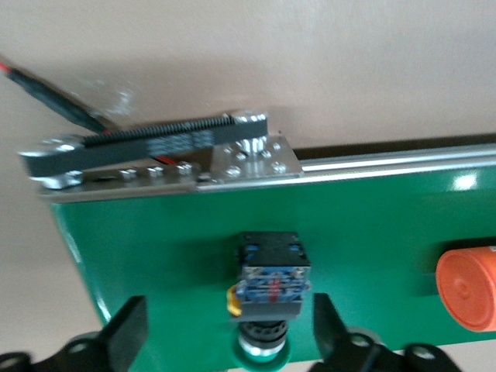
For the next grasp on the orange-capped button, shift left or shift right?
[A] right [B] left
-> [A] right
What's the along-axis gap between the gripper tips and the orange-capped button? Answer in cm.
-> 0.8 cm.
